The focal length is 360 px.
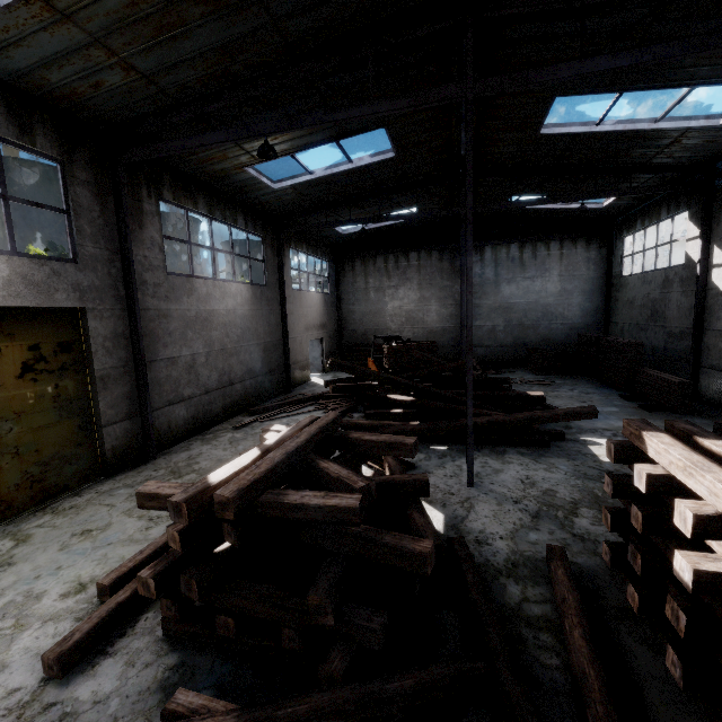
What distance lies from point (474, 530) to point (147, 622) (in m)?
4.61

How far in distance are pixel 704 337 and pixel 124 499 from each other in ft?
58.3

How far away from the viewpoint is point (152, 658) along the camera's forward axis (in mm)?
3807

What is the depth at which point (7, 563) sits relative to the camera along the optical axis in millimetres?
5438

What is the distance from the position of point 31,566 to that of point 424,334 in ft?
66.9

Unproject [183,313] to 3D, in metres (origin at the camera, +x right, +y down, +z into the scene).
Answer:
(-5.23, -1.41, 10.62)

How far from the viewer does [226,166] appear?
1077cm

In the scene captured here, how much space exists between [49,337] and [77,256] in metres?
1.82

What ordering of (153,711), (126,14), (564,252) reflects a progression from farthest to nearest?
(564,252) > (126,14) > (153,711)

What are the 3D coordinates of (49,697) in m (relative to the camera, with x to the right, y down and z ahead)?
(-2.98, 3.21, 3.45)

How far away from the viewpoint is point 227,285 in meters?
12.7

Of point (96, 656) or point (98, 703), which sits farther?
point (96, 656)

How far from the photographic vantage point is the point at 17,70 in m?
6.29

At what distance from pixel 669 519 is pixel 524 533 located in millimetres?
2367

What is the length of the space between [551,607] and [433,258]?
2038 centimetres

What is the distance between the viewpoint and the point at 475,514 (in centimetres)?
621

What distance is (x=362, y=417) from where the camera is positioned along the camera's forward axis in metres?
12.3

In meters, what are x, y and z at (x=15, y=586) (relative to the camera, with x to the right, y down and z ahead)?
(-4.75, 3.09, 4.96)

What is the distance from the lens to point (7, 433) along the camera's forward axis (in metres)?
6.64

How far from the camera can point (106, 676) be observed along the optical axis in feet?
11.9

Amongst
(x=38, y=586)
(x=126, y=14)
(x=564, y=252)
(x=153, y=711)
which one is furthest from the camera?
(x=564, y=252)

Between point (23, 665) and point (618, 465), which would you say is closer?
point (23, 665)

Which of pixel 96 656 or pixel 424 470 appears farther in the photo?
pixel 424 470
